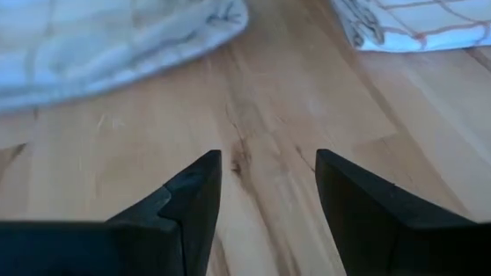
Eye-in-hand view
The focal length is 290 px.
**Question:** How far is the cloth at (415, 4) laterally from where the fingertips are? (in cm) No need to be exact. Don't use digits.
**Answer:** Right seventeen centimetres

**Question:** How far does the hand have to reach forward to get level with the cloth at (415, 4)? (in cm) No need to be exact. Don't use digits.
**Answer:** Twenty-three centimetres

